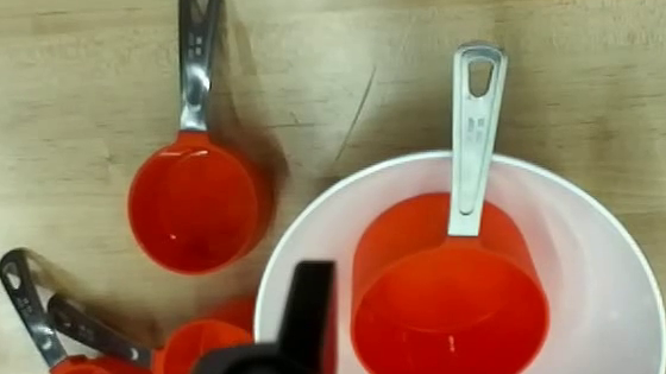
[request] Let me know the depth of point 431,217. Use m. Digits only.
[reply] 0.374
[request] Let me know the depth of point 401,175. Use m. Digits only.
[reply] 0.362
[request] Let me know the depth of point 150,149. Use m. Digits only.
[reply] 0.447
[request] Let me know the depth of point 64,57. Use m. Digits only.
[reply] 0.441
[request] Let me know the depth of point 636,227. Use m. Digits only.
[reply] 0.414
